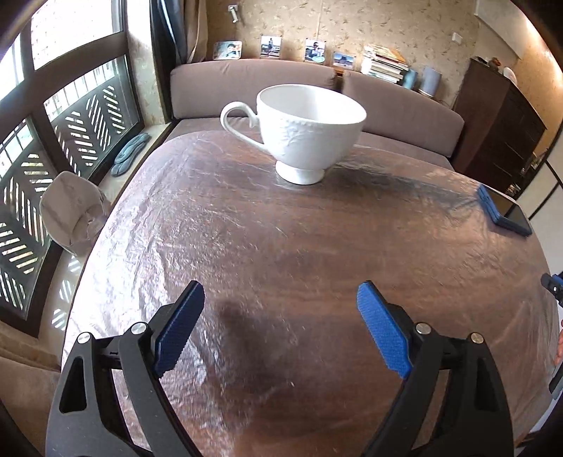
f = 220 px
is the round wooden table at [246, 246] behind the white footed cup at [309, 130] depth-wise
yes
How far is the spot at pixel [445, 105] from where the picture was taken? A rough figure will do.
1.11 m
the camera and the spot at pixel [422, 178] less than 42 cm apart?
yes
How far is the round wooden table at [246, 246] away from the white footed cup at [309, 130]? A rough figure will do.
0.09 m
